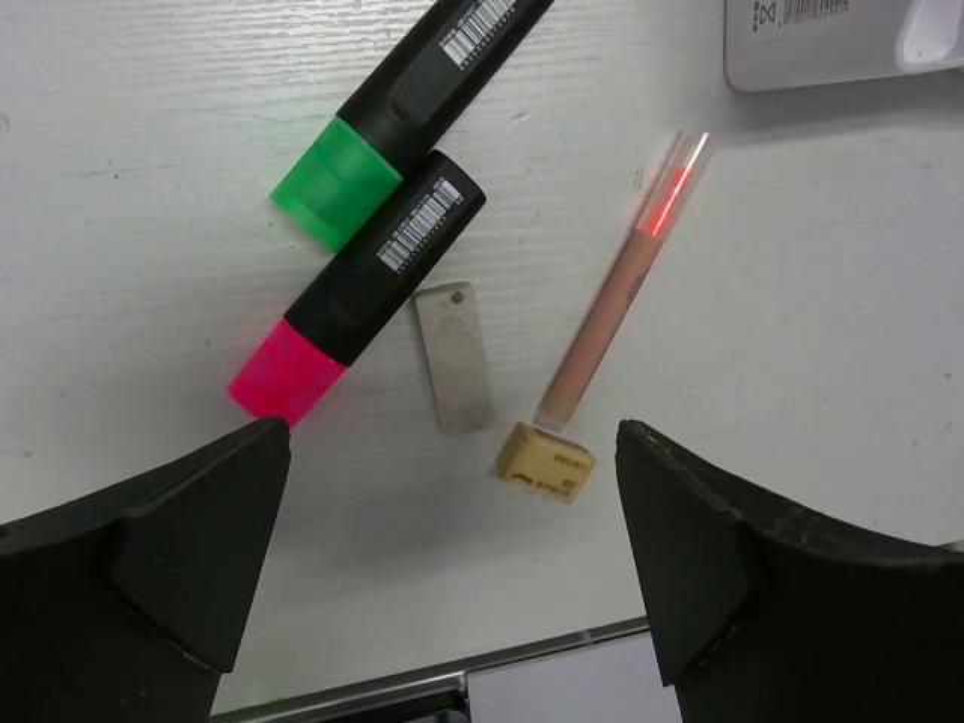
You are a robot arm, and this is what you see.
How far does the TCP still need to travel forward to reach the level of the pink marker? roughly 4.8 cm
so is the pink marker left of the tool tip or what
(Y/N) Y
